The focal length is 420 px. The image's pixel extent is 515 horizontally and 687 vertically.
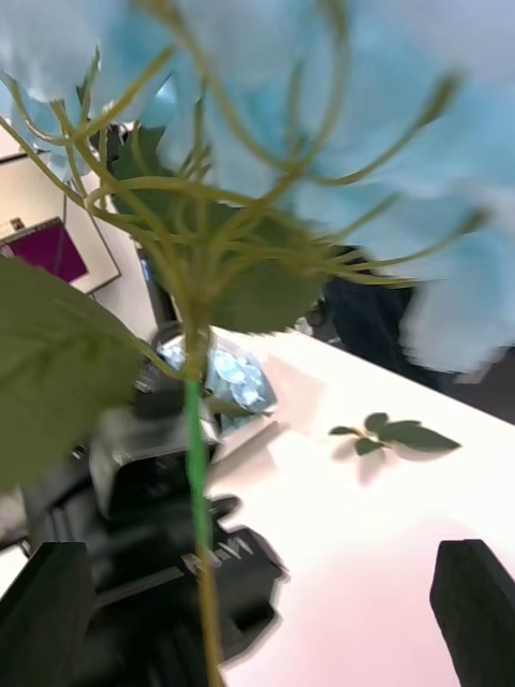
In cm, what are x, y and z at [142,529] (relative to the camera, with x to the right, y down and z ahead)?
(-4.7, 7.9, 18.0)

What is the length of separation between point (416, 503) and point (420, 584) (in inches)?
3.53

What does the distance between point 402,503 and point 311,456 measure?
145 mm

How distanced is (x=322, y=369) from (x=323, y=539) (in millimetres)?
340

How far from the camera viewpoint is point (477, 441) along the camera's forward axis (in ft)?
1.633

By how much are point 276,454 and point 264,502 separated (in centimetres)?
8.6

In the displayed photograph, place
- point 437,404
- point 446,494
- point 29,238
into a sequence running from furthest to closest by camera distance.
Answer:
point 29,238 > point 437,404 > point 446,494

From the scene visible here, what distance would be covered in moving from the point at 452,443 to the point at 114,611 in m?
0.454

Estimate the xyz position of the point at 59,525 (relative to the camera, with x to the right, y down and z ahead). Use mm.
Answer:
(-88, 82, 191)

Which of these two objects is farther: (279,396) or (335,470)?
(279,396)

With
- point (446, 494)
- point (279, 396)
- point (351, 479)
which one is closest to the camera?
point (446, 494)

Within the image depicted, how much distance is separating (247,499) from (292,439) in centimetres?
11.5

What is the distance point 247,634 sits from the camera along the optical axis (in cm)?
19.7

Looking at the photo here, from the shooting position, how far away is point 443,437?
1.696 feet

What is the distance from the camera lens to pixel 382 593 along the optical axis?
1.288ft

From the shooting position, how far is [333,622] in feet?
1.272

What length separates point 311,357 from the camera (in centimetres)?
80.2

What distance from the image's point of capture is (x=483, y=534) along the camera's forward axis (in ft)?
1.324

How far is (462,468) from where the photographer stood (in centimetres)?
47.5

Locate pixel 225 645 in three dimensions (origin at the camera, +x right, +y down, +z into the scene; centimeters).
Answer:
(-1.2, 13.3, 18.4)

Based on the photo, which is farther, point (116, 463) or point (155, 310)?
point (155, 310)

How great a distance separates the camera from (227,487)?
0.589 meters
